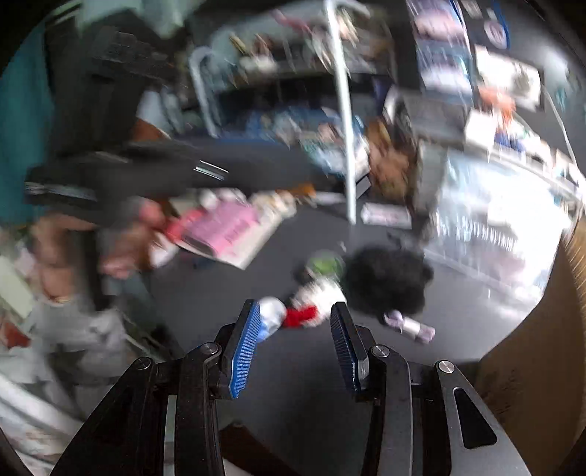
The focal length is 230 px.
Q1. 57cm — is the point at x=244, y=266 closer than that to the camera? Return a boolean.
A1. True

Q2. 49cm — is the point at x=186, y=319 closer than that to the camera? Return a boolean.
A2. True

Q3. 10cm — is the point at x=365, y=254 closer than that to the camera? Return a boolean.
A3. False

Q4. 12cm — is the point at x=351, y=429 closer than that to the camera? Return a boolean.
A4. False

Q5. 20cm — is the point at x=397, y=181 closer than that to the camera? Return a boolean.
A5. False

